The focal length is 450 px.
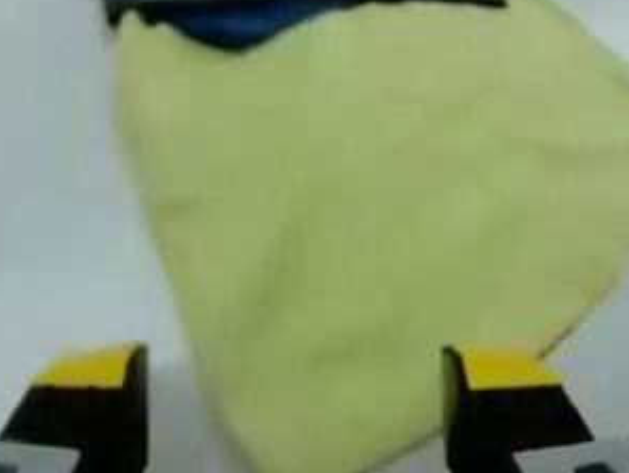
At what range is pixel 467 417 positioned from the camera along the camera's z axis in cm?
8.4

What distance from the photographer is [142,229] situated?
0.15 metres

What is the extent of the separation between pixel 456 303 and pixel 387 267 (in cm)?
2.9

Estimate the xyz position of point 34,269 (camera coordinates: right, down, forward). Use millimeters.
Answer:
(-97, 15, 135)

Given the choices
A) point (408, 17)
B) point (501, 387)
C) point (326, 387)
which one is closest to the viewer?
point (501, 387)

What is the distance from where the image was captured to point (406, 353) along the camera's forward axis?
0.14 metres

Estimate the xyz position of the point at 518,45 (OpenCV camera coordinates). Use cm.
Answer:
(13.8, -12.1, 25.7)

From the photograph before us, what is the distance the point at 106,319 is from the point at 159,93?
102 millimetres

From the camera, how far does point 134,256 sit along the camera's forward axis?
14.6cm

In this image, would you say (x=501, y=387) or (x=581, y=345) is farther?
(x=581, y=345)

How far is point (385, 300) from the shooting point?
0.15 meters

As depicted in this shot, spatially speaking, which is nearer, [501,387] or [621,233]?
[501,387]

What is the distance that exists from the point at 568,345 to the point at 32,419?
6.87 inches

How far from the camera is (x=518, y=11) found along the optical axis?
28.8 centimetres

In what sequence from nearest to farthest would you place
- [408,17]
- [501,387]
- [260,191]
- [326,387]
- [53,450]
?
[53,450] < [501,387] < [326,387] < [260,191] < [408,17]

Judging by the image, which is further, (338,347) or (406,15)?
(406,15)

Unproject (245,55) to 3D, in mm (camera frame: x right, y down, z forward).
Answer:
(-33, -87, 204)

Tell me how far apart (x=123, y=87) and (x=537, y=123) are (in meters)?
0.21

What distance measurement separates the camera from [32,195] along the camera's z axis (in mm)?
149

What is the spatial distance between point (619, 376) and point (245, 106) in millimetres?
199

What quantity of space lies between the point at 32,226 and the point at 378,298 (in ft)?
0.42

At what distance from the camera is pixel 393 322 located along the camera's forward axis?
0.15 meters

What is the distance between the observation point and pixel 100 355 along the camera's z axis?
0.328ft
